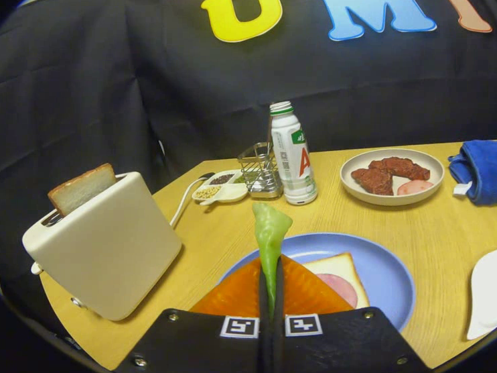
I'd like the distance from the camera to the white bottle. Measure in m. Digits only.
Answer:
0.374
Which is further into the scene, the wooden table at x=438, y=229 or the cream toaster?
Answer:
wooden table
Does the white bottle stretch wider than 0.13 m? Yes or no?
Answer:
No
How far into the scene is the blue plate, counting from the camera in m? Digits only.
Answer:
0.199
